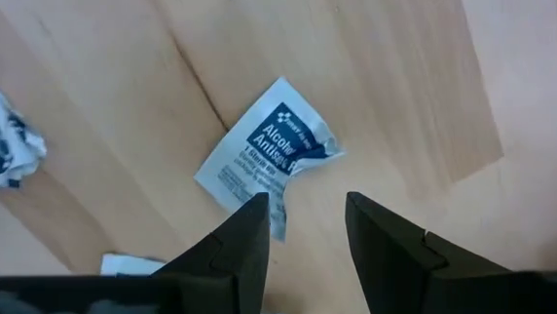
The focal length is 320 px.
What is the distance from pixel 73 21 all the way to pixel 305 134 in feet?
0.269

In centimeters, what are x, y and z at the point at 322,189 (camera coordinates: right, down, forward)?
(1.8, 1.3, 12.6)

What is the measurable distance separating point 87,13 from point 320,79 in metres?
0.077

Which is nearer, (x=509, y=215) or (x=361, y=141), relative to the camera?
(x=361, y=141)

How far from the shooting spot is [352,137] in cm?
12.0

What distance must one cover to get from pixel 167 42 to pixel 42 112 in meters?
0.048

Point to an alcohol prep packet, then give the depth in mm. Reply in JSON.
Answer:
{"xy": [269, 154], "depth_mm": 116}

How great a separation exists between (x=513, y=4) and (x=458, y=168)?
63mm

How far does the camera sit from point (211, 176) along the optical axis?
0.119 metres

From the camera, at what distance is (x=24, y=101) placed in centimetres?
10.3

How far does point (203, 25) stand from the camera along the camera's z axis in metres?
0.102

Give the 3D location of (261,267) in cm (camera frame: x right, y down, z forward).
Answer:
(-0.5, 3.1, 8.9)

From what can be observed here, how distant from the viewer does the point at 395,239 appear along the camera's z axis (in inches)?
2.80

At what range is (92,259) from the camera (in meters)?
0.126

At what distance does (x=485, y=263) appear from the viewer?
0.198ft

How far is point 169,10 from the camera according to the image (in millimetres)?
99

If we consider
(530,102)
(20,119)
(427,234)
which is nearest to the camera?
(427,234)
